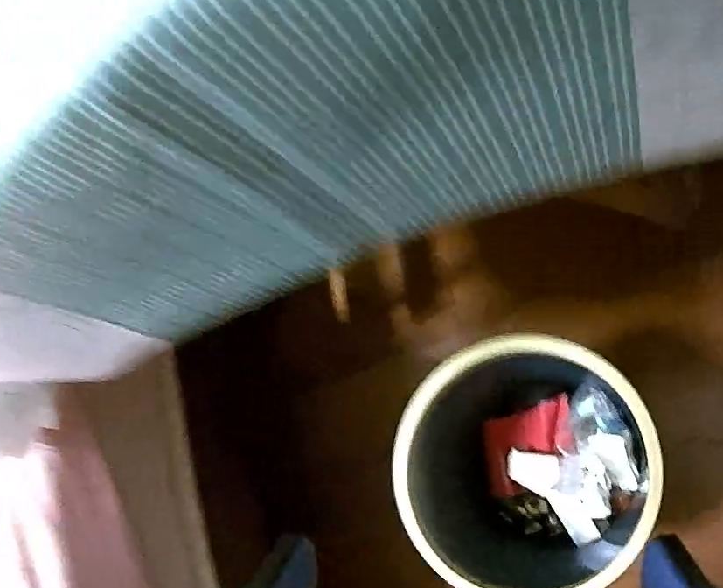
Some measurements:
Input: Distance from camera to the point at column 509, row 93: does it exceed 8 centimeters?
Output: Yes.
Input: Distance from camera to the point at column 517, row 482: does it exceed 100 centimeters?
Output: No.
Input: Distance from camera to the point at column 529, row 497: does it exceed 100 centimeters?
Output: No.
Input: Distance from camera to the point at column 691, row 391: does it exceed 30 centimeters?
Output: Yes.
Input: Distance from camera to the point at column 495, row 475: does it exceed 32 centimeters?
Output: Yes.
